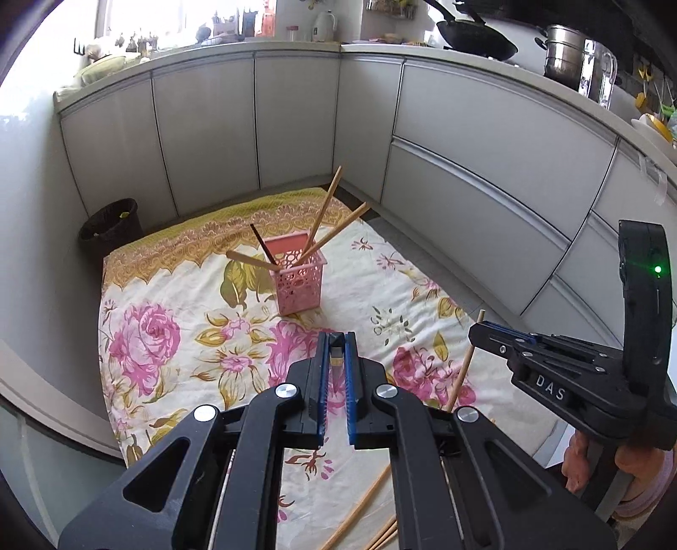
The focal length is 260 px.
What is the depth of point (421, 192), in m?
0.890
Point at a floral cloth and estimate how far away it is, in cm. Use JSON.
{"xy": [191, 331], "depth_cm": 35.8}
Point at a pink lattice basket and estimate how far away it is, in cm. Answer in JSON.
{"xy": [297, 285], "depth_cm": 36.7}
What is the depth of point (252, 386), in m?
0.316
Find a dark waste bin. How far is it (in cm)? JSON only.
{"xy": [118, 228], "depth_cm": 58.1}
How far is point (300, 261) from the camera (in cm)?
36.7
